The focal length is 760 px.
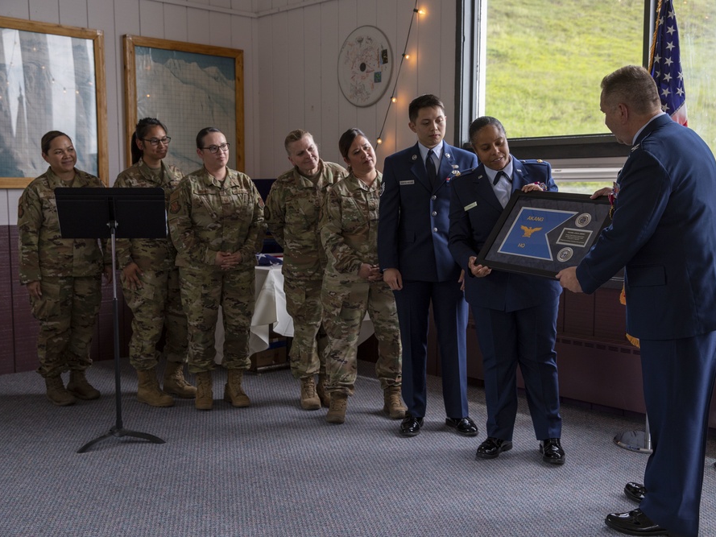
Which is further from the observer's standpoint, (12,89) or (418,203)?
(12,89)

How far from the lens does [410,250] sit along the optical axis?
3781 millimetres

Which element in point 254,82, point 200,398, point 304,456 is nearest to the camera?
point 304,456

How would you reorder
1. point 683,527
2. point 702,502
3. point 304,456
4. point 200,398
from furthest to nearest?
1. point 200,398
2. point 304,456
3. point 702,502
4. point 683,527

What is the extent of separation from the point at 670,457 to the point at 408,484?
3.74 feet

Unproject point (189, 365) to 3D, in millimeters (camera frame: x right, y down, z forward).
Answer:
(-975, 565, 4399)

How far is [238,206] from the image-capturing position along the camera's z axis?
4.33 m

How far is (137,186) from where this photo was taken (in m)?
4.45

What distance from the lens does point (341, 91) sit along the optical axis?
232 inches

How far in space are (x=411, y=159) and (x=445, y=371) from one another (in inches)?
43.4

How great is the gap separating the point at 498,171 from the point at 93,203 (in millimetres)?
1952

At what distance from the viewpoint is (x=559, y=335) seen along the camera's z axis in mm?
4497

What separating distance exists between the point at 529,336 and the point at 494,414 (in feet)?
1.40

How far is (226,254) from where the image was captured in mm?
4242

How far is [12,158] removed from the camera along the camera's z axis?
529cm

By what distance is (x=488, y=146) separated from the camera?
3.32m

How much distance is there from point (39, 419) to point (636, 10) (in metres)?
4.09

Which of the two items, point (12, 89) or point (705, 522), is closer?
point (705, 522)

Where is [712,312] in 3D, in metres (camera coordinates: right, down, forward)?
(1.15, 0.14, 2.44)

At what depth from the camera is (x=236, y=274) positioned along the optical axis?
4362mm

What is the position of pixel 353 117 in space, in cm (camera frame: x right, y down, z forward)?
(-3, -116, 581)

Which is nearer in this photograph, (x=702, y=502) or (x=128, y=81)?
(x=702, y=502)

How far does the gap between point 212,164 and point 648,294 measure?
2605 mm
